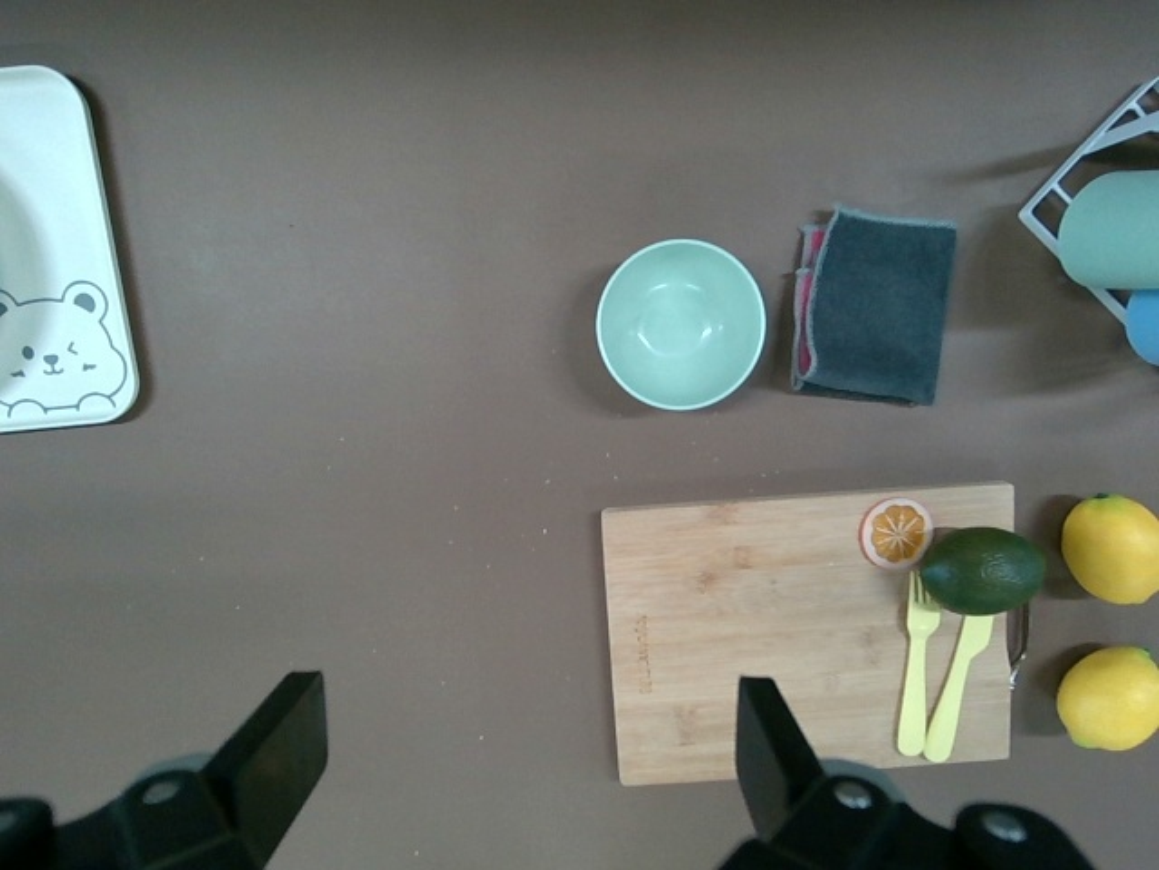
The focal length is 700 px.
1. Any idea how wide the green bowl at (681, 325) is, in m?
0.120 m.
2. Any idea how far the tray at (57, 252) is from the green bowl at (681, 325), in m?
0.488 m.
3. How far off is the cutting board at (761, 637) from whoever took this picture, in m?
0.568 m.
